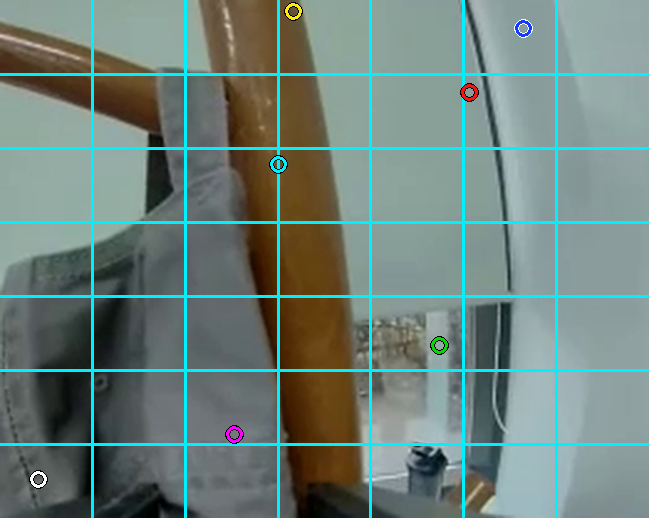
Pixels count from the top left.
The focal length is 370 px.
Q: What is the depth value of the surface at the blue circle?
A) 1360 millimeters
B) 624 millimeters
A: B) 624 millimeters
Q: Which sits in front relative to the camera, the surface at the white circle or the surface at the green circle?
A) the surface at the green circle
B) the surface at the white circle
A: B) the surface at the white circle
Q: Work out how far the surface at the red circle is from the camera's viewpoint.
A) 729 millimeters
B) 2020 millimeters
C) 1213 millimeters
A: A) 729 millimeters
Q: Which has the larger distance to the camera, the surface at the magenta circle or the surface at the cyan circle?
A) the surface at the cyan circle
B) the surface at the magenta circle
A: A) the surface at the cyan circle
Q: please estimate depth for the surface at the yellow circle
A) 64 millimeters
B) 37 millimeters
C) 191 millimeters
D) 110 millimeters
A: D) 110 millimeters
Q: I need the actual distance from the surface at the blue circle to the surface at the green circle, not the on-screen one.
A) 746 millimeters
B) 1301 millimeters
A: A) 746 millimeters
